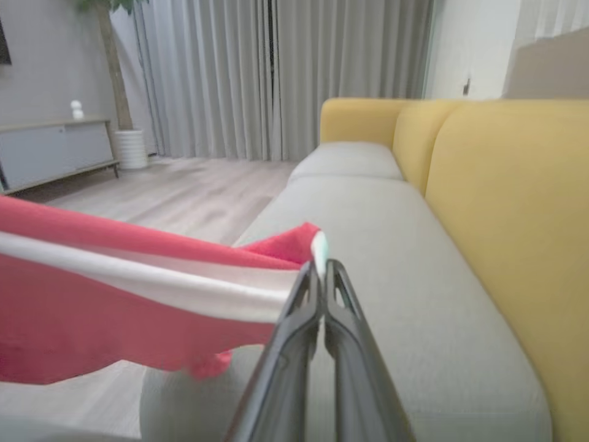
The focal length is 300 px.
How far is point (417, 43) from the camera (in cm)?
279.5
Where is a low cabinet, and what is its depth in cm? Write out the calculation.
Location: (18, 154)
Edges: (16, 126), (24, 188)
Size in pixels = √((24 - 16)² + (188 - 126)²) = 63 px
Physical size ≈ 35.9 cm
Depth = focal length × physical size / size in pixels = 300 × 35.9 / 63 = 171.0 cm
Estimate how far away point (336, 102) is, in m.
2.397
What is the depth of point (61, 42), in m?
2.205
